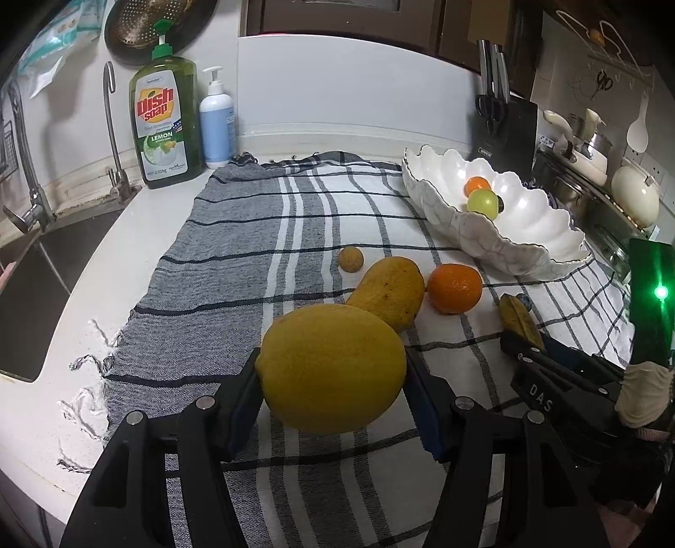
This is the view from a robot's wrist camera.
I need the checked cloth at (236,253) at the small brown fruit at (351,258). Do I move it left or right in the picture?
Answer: Right.
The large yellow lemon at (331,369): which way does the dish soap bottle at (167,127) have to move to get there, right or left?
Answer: Right.
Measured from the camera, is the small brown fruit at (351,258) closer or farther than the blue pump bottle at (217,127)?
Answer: Closer.
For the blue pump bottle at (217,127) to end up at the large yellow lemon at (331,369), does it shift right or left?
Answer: Right.
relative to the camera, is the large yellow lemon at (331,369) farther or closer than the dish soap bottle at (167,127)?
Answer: Closer.
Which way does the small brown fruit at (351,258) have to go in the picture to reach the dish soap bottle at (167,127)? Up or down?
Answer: Up.
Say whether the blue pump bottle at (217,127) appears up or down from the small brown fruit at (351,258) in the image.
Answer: Up.
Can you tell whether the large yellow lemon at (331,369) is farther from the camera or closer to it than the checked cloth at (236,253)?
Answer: Closer.
